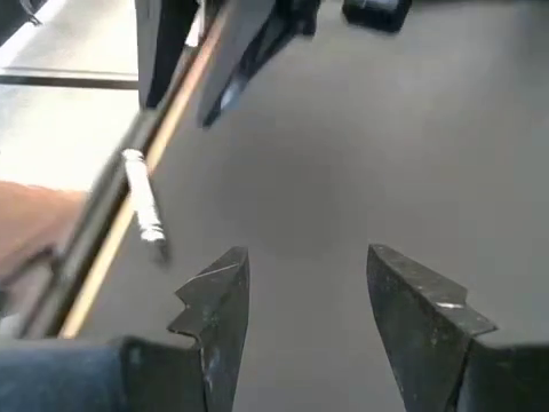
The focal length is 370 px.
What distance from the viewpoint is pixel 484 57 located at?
29.6 cm

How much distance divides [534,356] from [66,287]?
8.26 inches

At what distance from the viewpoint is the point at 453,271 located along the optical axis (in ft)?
0.625

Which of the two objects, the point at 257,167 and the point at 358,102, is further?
the point at 358,102

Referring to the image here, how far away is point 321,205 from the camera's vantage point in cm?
22.2

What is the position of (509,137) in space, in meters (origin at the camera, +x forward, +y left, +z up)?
(0.243, -0.154, 0.045)

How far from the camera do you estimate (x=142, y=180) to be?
0.788ft

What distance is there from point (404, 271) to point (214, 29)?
334 mm

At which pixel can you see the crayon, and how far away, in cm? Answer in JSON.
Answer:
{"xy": [144, 197], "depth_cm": 23.2}

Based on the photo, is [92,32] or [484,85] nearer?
[484,85]

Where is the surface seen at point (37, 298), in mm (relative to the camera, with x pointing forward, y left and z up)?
(194, 124, -48)

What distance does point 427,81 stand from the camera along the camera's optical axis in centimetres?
28.3

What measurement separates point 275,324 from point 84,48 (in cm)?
215.3

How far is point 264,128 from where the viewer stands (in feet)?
0.870

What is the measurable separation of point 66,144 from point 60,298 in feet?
4.919

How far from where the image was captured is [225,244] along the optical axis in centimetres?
21.0

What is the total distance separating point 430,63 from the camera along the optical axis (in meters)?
0.296

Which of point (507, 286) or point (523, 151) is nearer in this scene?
point (507, 286)
